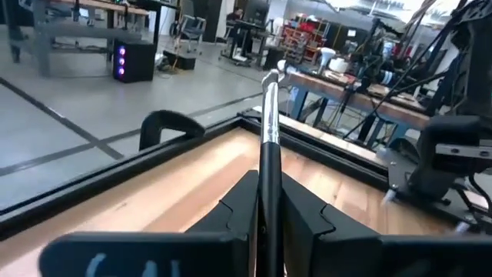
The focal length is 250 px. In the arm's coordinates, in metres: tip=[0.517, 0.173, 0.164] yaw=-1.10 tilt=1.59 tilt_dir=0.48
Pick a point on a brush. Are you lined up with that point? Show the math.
Brush: at (269, 146)
Where the gripper would land, going straight down: (270, 184)
Error right in the image ≈ -0.006 m
Error up in the image ≈ 0.000 m
Image right, in the arm's axes = (cos(yaw), sin(yaw)) = (cos(-1.10), sin(-1.10)) = (0.454, -0.891)
Image up, in the arm's axes = (-sin(yaw), cos(yaw)) = (0.891, 0.454)
Move = error right · image right + error up · image up = -0.006 · (0.454, -0.891) + 0.000 · (0.891, 0.454) = (-0.003, 0.005) m
Target = tip + move = (0.517, 0.173) + (-0.003, 0.005) = (0.514, 0.178) m
Distance to move = √((-0.003)² + 0.005²) = 0.006 m
Lined up (within 0.02 m)? 0.006 < 0.02, so yes
